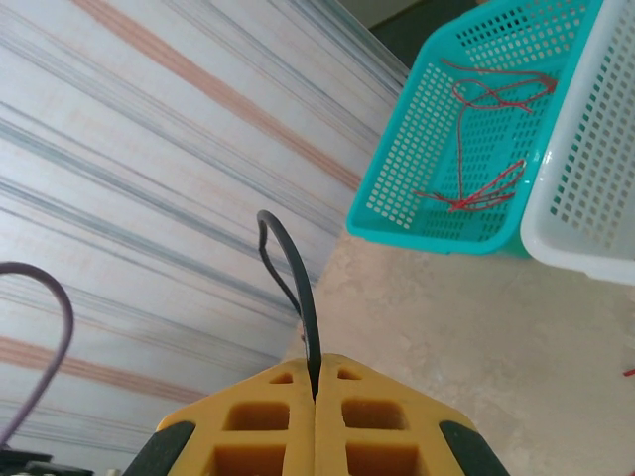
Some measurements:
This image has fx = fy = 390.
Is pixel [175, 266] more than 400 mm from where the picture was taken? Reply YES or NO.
YES

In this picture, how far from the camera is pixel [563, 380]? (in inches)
14.0 in from the camera.

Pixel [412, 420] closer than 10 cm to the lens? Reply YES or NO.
YES

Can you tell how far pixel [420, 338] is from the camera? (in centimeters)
It's about 50.3 cm away.

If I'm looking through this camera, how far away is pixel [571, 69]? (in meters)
Looks like 0.365 m.

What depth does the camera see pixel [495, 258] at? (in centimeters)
The depth is 46.5 cm.

